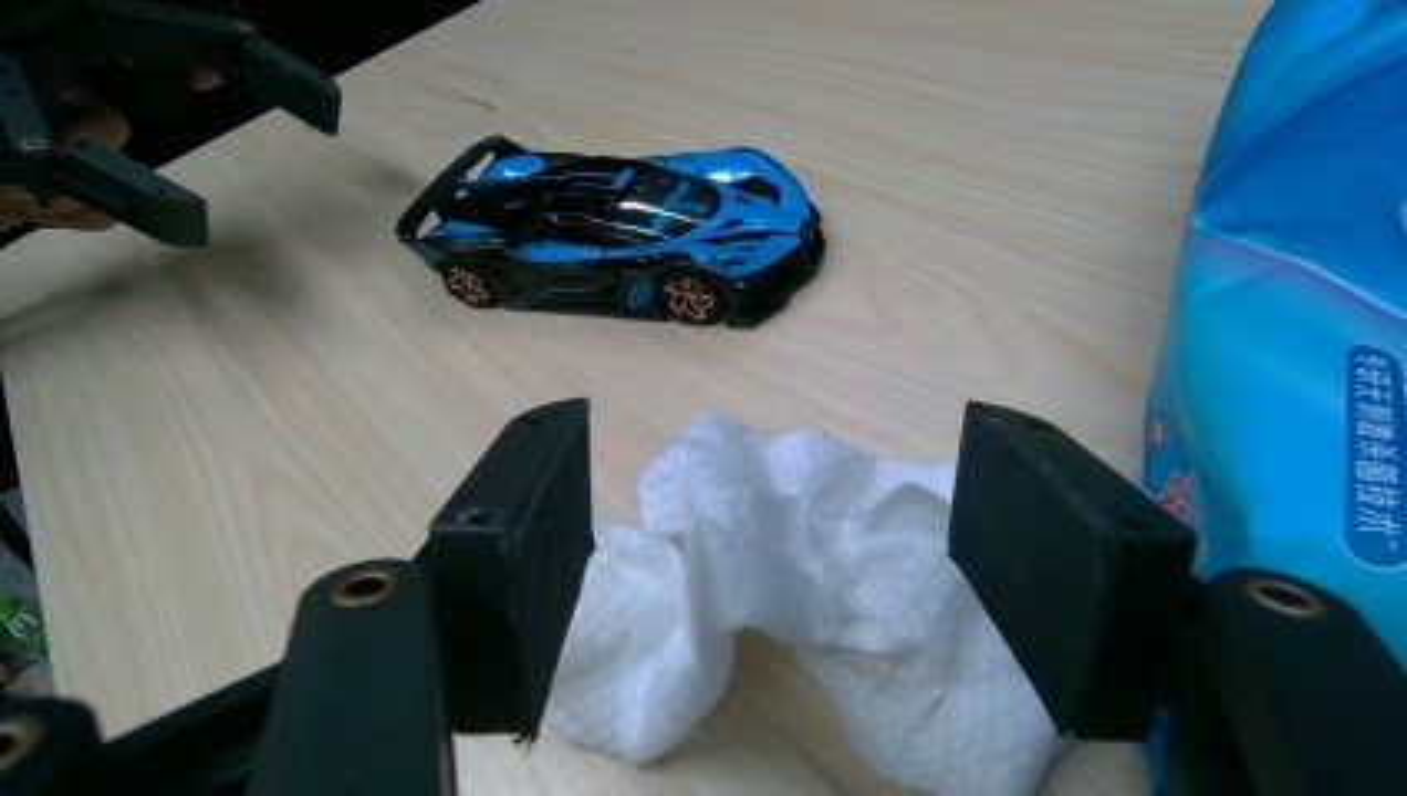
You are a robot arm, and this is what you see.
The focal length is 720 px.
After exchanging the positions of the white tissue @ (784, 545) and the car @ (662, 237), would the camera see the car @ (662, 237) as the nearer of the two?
yes
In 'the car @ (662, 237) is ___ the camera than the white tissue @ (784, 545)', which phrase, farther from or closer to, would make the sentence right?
farther from
